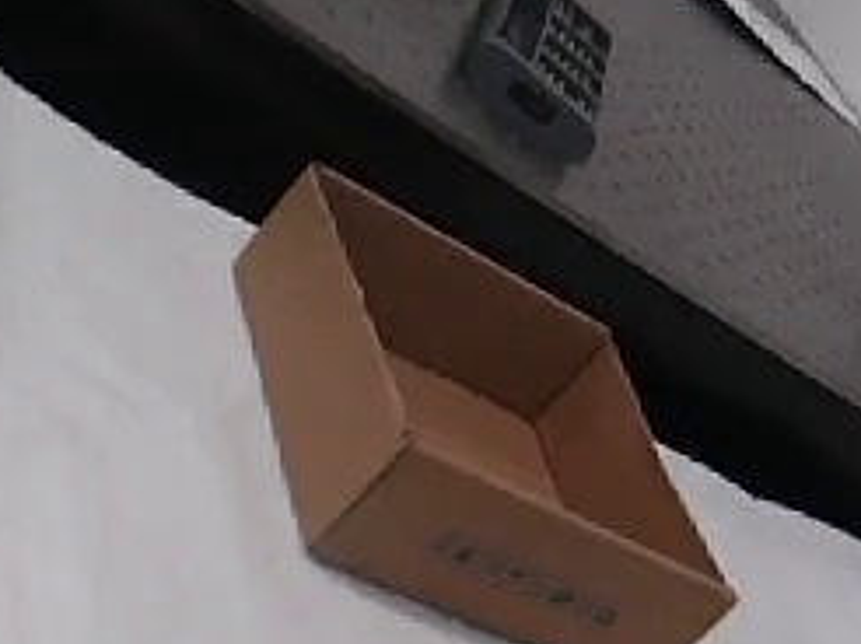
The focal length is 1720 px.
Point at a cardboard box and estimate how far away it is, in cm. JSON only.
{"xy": [481, 390], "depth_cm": 65.0}
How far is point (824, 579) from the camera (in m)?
0.768
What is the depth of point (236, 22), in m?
0.629
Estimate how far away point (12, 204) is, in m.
0.525
